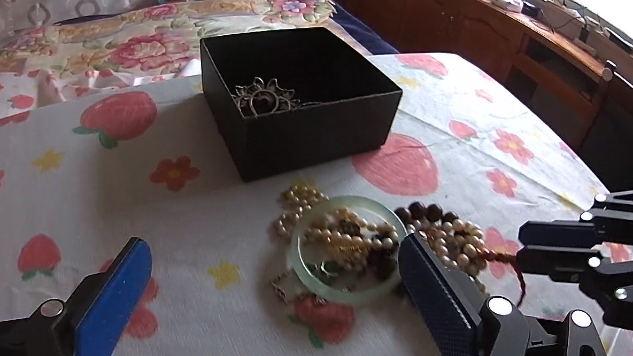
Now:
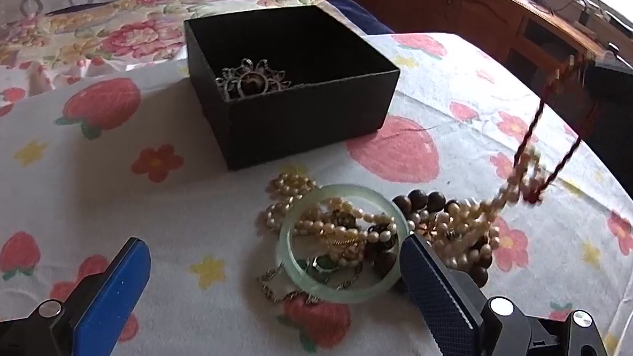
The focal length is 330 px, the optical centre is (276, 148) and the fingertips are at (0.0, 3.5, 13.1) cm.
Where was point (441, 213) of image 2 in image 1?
[439, 223]
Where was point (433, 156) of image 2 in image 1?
[432, 171]
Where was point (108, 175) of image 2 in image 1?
[127, 183]
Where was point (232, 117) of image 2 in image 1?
[248, 134]
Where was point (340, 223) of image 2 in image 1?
[346, 232]
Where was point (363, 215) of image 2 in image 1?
[367, 224]
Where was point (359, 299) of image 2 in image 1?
[363, 300]
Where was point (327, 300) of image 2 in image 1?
[334, 301]
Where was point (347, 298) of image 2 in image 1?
[352, 299]
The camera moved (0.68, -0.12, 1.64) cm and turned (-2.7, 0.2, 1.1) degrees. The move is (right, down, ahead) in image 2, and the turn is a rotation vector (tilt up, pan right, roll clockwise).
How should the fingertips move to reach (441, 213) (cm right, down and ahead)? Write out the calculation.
Same point in image 1: (439, 223)
Lens distortion: too large to triangulate
Depth ≈ 18.4 cm
Right of the camera ≈ 10.3 cm
Down from the camera ≈ 4.0 cm
From the fingertips = (right, down, depth) - fingertips = (10.3, 4.0, 18.4) - (0.0, 3.5, 13.1) = (10.3, 0.5, 5.3) cm
Between the fingers? no
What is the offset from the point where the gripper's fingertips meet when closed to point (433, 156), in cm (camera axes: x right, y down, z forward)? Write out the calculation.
Same point in image 1: (432, 171)
Lens distortion: too large to triangulate
Depth ≈ 23.7 cm
Right of the camera ≈ 12.3 cm
Down from the camera ≈ 0.6 cm
From the fingertips = (right, down, depth) - fingertips = (12.3, 0.6, 23.7) - (0.0, 3.5, 13.1) = (12.3, -2.9, 10.6) cm
Between the fingers? no
